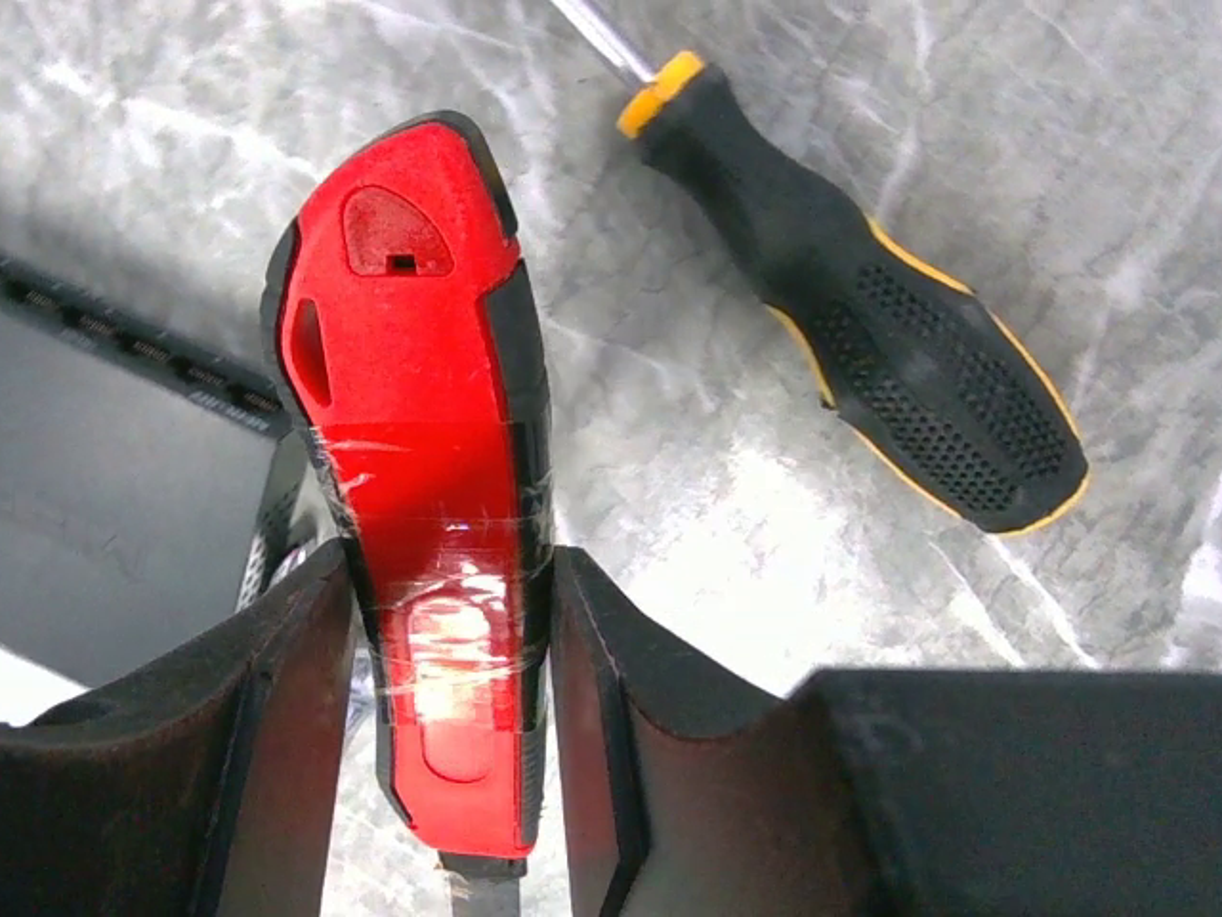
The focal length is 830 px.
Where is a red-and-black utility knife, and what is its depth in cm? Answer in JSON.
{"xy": [400, 310], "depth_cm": 10.9}
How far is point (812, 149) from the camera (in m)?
0.150
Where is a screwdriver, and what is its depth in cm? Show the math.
Location: (928, 377)
Endpoints: (628, 103), (1070, 504)
Size in the image = sqrt((1070 - 628)**2 + (504 - 103)**2) = 597 px
Actual size ~ 10.0 cm
Distance from the camera = focal length * actual size / size in the image = 830 * 10.0 / 597 = 13.9 cm
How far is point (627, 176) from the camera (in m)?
0.159
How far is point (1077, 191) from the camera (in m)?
0.143
